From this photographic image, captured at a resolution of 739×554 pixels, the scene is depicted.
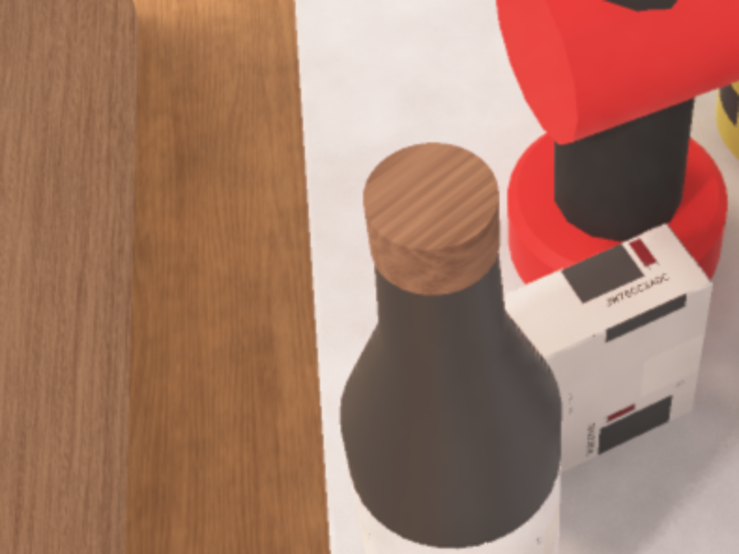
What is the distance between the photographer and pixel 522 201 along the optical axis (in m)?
0.568

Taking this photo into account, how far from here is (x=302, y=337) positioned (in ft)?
4.854

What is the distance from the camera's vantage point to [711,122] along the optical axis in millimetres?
628

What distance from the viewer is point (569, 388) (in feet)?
1.615

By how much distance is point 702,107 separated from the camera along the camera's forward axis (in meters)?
0.633

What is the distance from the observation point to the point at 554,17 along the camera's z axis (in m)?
0.457

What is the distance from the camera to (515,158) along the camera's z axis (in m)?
0.626
